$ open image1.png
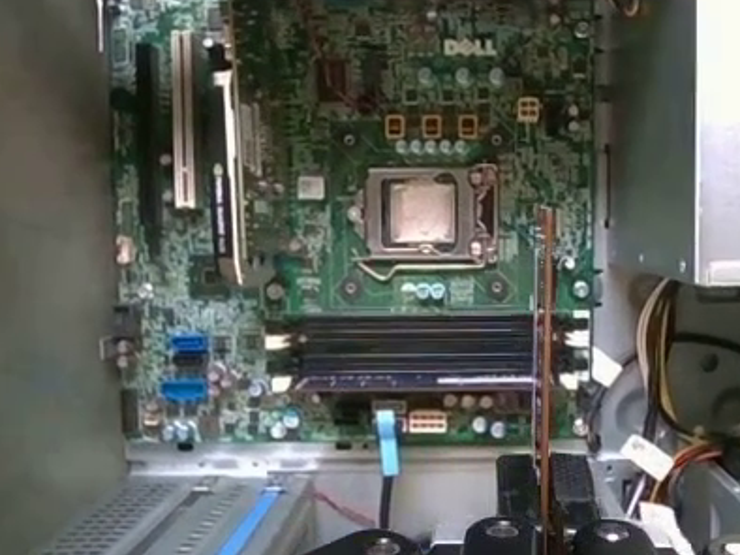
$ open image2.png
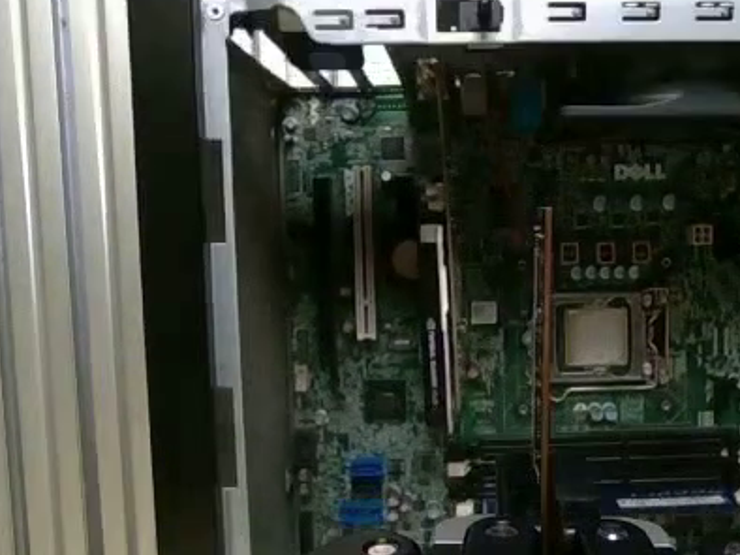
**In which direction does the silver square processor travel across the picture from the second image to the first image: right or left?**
Left

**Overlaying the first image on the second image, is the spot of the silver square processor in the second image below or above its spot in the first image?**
Below

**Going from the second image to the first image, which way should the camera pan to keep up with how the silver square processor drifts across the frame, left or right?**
Left

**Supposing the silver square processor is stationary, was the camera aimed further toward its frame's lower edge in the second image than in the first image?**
No

